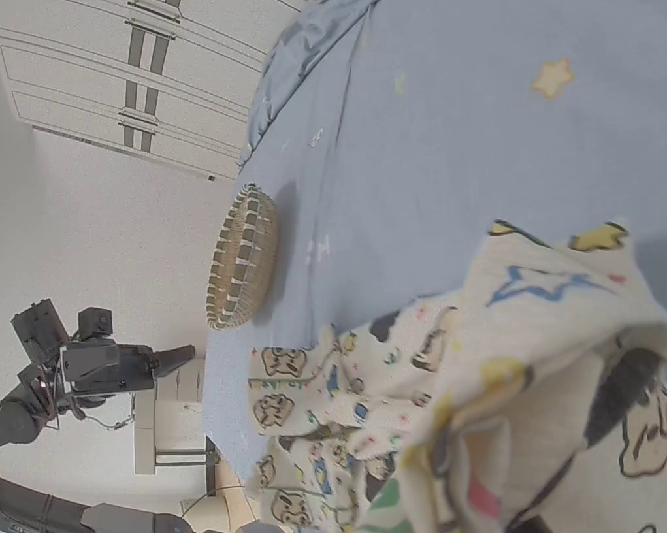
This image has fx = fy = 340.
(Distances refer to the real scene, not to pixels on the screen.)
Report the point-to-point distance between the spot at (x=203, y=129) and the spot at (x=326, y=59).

1.461 m

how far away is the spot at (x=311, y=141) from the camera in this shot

0.611 m

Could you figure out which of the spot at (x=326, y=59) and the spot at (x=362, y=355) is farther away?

the spot at (x=326, y=59)

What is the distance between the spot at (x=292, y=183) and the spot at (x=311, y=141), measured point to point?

0.084 m

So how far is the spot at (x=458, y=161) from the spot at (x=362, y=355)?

0.186 m

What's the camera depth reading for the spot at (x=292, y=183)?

0.639 m

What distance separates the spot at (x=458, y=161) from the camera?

0.258 m

